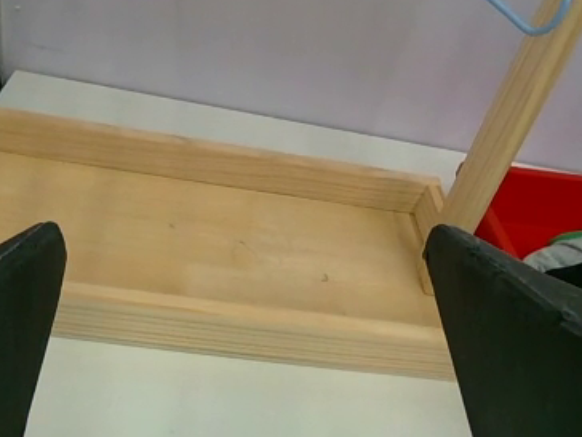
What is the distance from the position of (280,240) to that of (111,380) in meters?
0.231

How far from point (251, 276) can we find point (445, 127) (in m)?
0.399

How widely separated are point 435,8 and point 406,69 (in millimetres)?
87

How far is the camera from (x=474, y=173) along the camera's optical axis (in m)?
0.577

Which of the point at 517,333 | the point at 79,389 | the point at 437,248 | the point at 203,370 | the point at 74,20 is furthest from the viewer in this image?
the point at 74,20

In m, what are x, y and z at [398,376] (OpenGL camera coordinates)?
(0.094, -0.137, -0.565)

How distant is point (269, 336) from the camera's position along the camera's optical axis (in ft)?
1.713

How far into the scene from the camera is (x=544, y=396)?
0.320 ft

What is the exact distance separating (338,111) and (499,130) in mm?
323

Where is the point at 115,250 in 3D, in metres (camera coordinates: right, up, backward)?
(-0.166, -0.030, -0.586)

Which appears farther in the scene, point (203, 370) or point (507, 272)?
point (203, 370)

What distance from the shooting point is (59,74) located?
30.74 inches

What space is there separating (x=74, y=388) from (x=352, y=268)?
0.964ft

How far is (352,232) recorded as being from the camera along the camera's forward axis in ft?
2.260

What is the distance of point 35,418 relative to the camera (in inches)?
17.92

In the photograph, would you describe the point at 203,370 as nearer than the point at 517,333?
No

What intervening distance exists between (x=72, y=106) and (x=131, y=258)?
265 millimetres

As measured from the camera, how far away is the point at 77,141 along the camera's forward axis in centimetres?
64.4

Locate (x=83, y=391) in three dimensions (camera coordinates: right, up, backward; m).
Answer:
(-0.158, -0.131, -0.480)

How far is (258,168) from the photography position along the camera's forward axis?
0.682 meters

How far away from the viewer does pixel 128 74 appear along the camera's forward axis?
785 millimetres

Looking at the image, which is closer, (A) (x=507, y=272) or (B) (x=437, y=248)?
(A) (x=507, y=272)

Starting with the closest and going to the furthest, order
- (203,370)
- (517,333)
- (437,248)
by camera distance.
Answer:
(517,333), (437,248), (203,370)
